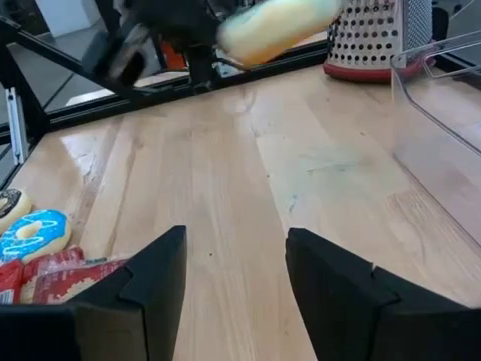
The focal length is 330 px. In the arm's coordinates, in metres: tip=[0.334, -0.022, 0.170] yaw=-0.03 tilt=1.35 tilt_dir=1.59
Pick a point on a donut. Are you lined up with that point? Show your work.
Donut: at (5, 205)
Going straight down, the gripper lands: below the picture
Offset right in the picture ≈ -0.323 m
Offset up in the picture ≈ 0.271 m
Picture right, in the arm's axes = (cos(yaw), sin(yaw)) = (cos(-0.03), sin(-0.03)) = (1.000, -0.030)
Picture up, in the arm's axes = (-sin(yaw), cos(yaw)) = (0.030, 1.000)
Move = offset right · picture right + offset up · picture up = -0.323 · (1.000, -0.030) + 0.271 · (0.030, 1.000) = (-0.315, 0.281) m
Goal = tip + move = (0.334, -0.022) + (-0.315, 0.281) = (0.019, 0.259) m
Length of the move = √((-0.315)² + 0.281²) = 0.422 m
Lined up (within 0.02 m)? 0.422 ≥ 0.02, so no
